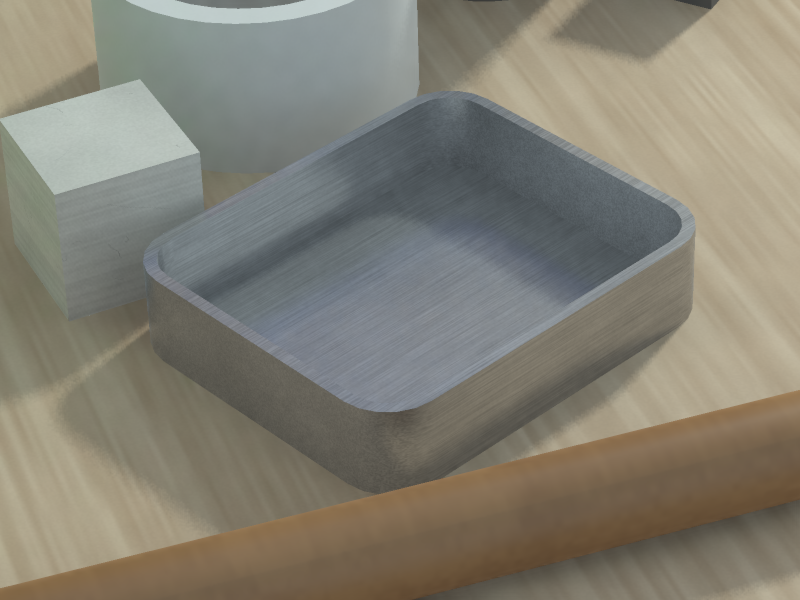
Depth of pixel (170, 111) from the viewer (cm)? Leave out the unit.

82.6

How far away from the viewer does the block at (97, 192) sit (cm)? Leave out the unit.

76.1

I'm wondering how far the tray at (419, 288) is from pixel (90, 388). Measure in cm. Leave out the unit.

9.0

